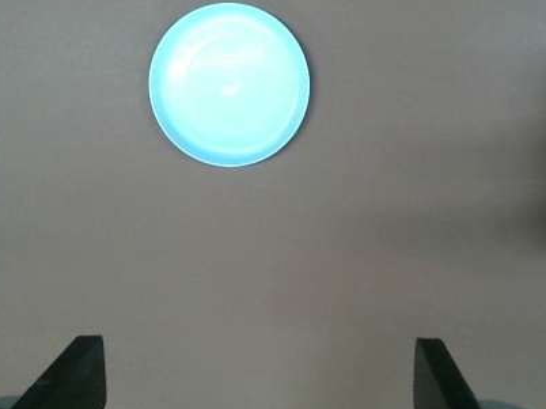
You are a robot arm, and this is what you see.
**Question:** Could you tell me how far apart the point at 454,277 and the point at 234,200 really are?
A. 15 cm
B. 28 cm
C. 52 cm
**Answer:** B. 28 cm

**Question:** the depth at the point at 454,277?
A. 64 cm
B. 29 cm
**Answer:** A. 64 cm

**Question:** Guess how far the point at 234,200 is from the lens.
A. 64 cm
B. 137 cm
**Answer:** A. 64 cm

